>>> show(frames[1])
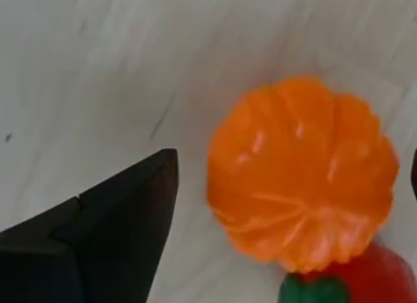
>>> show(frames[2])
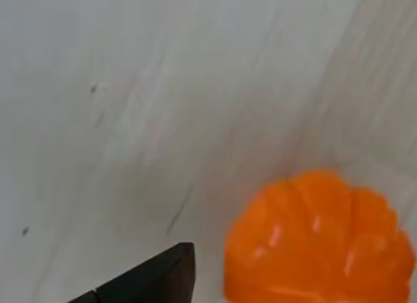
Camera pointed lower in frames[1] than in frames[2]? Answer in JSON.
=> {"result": "yes"}
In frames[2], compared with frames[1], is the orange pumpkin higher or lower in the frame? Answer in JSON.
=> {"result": "lower"}
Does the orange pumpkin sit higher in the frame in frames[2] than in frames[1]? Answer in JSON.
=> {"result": "no"}
